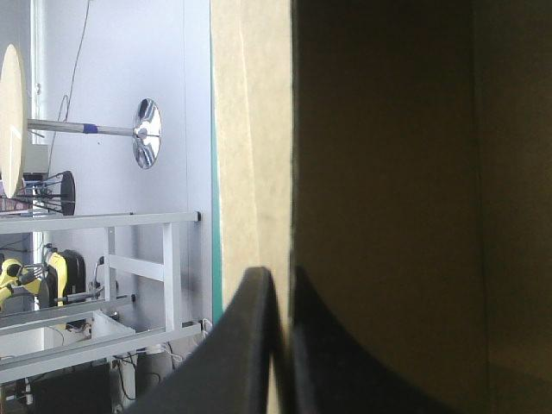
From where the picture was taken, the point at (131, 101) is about 251.0 cm away.
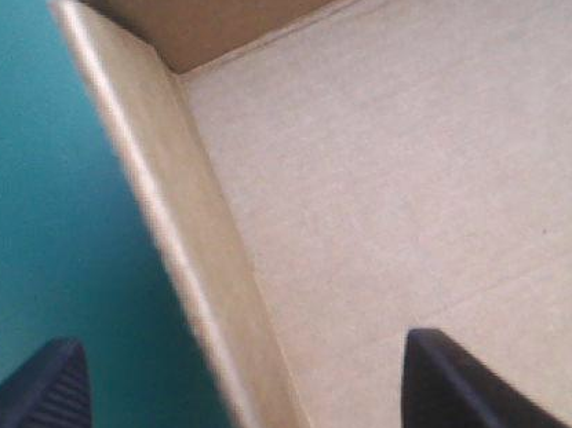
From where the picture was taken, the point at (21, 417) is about 8.8 cm away.
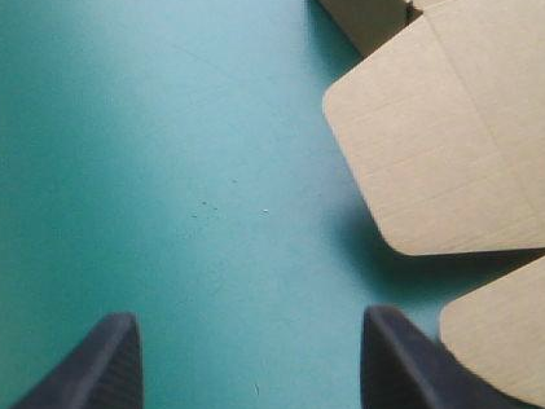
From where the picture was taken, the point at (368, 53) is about 53.0 cm away.
